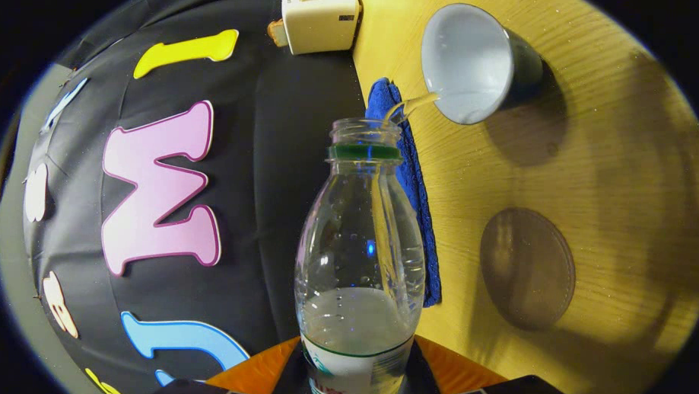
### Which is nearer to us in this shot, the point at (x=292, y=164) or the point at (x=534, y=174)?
the point at (x=534, y=174)

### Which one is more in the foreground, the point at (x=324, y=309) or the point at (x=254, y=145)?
the point at (x=324, y=309)

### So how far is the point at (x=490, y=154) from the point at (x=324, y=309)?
18.3 centimeters

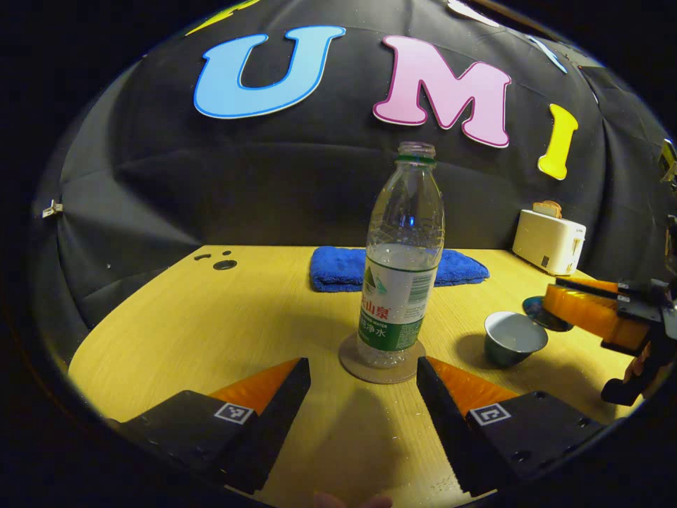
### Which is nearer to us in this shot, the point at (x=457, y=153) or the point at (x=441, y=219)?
the point at (x=441, y=219)

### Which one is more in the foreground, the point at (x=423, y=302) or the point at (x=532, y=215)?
the point at (x=423, y=302)

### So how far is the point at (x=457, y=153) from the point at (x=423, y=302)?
42.4 centimeters

